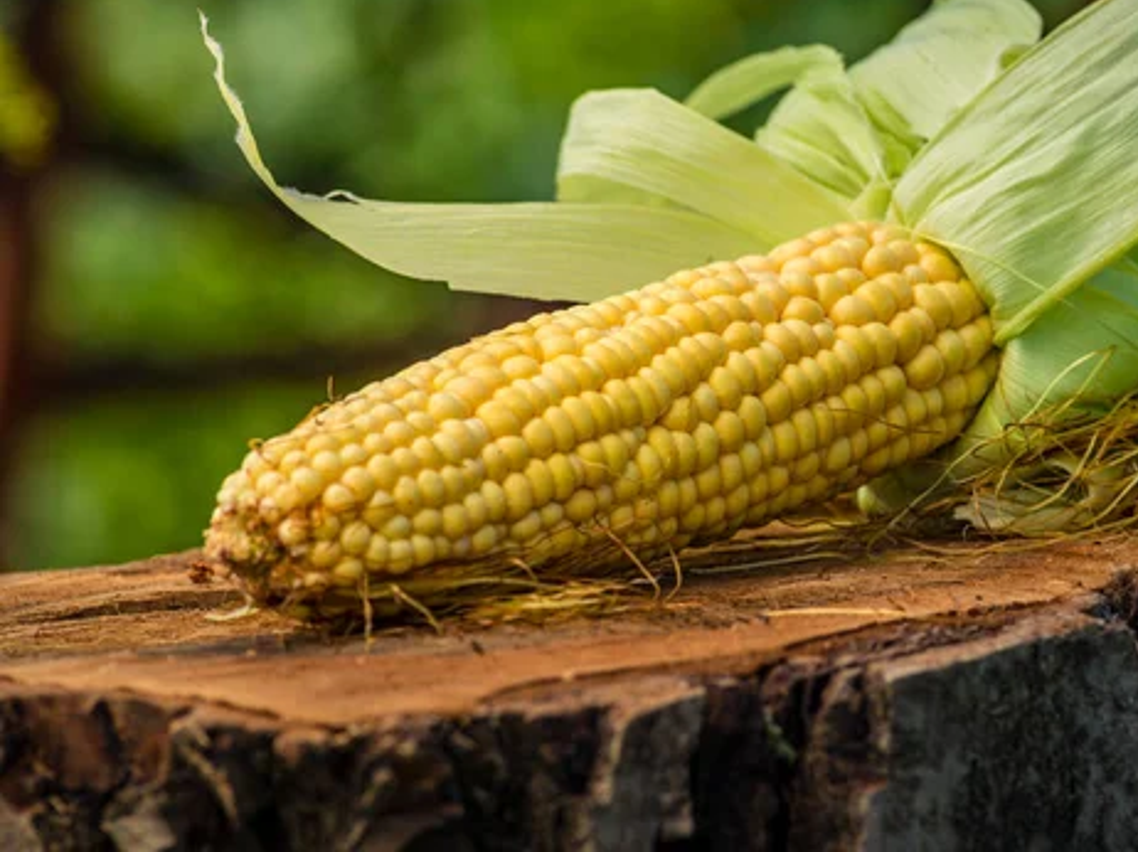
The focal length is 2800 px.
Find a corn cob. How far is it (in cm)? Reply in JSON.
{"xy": [621, 422], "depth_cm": 58.5}
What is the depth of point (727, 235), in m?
0.680
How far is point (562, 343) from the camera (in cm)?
59.1
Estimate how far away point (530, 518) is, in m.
0.570
